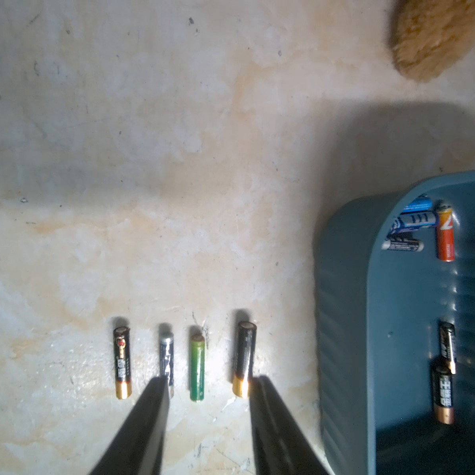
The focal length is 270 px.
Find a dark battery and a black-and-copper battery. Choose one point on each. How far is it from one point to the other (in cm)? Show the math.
Dark battery: at (440, 373), depth ≈ 23.5 cm
Black-and-copper battery: at (245, 329), depth ≈ 18.6 cm
Difference in the image plane ≈ 18.6 cm
Depth difference = 23.5 - 18.6 = 4.9 cm
Straight-line distance = sqrt(difference in the image plane^2 + depth difference^2) = sqrt(18.6^2 + 4.9^2) = 19.2 cm
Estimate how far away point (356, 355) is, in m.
0.153
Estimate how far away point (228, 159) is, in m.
0.181
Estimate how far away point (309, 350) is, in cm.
21.3
